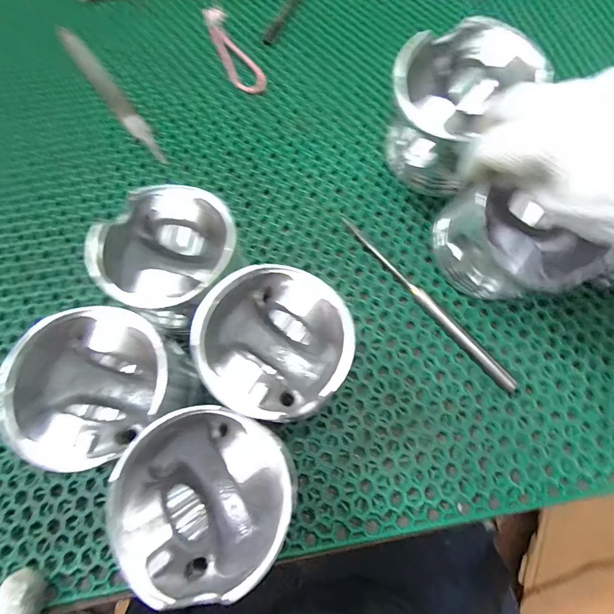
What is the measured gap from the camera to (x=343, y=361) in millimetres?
203

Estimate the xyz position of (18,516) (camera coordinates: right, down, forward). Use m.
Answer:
(-0.192, 0.139, 0.242)

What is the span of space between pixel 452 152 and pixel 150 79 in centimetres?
32.9

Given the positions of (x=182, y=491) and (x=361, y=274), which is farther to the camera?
(x=361, y=274)

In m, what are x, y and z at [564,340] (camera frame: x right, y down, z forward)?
(0.197, 0.026, 0.277)

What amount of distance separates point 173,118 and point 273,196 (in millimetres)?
144

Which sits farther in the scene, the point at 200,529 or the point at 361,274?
the point at 361,274

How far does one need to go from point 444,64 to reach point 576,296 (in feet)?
0.67

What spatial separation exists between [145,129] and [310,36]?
0.696 feet

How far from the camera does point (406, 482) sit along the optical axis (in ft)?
0.81

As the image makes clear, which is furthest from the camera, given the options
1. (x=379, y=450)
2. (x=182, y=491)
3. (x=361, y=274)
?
(x=361, y=274)

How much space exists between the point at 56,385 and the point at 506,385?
0.30 m

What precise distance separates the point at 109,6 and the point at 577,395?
629mm

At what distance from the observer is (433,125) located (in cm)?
23.1

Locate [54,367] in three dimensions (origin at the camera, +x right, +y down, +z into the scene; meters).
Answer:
(-0.157, 0.038, 0.227)

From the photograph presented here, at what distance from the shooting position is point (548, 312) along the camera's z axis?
0.934 feet

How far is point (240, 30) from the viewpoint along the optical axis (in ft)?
1.33

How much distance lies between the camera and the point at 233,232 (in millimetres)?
228

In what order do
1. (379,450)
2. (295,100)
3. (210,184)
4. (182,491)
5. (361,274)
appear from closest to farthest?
(182,491), (379,450), (361,274), (210,184), (295,100)

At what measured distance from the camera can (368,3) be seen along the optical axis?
425 mm

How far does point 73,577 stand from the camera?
0.751ft

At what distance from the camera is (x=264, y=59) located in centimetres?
38.7
